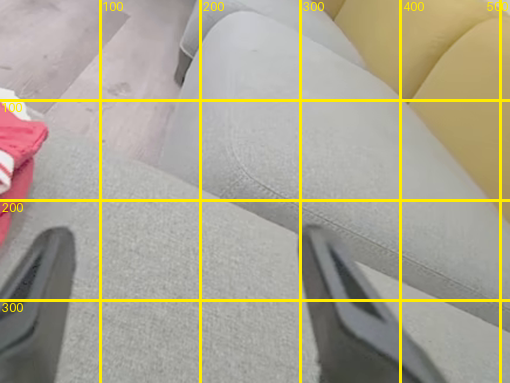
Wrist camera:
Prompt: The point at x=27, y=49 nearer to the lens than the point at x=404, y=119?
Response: no

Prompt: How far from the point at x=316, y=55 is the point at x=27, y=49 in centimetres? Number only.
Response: 76

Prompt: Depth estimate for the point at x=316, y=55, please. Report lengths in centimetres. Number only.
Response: 134

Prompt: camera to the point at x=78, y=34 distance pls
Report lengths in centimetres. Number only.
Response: 177

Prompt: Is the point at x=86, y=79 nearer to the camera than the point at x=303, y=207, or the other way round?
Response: point at x=303, y=207

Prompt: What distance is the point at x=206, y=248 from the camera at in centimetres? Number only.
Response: 36

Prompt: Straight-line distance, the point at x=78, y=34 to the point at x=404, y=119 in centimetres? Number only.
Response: 108

